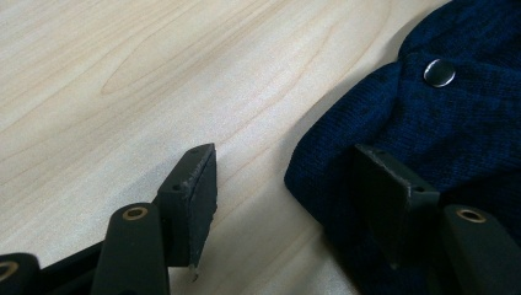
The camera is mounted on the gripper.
need width of the metal snap at x=439, y=73
Report lengths in centimeters.
-> 1.0 centimetres
